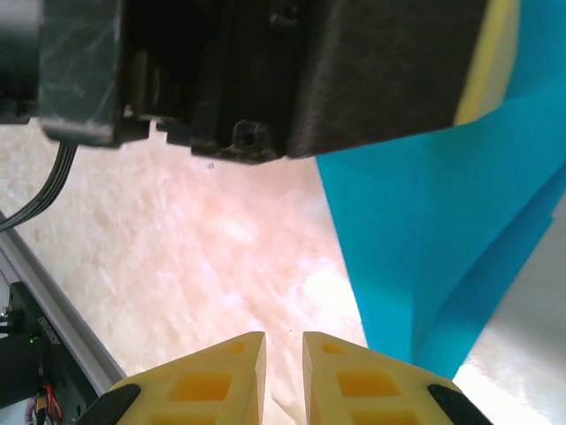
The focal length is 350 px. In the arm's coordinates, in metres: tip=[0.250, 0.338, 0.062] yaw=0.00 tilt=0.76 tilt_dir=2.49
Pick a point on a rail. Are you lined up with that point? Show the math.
Rail: at (52, 301)
Spot straight below the gripper: (367, 304)
Error right in the picture: about -0.322 m
Error up in the picture: about -0.050 m
Picture right, in the arm's axes = (cos(yaw), sin(yaw)) = (cos(0.00), sin(0.00)) = (1.000, 0.000)
Picture up, in the arm's axes = (-sin(yaw), cos(yaw)) = (0.000, 1.000)
Move = error right * picture right + error up * picture up = -0.322 * (1.000, 0.000) + (-0.050) * (0.000, 1.000) = (-0.322, -0.050) m
Goal = tip + move = (0.250, 0.338) + (-0.322, -0.050) = (-0.072, 0.288) m
Distance to move = sqrt((-0.322)^2 + (-0.050)^2) = 0.326 m
Lined up (within 0.02 m)? 0.326 >= 0.02, so no
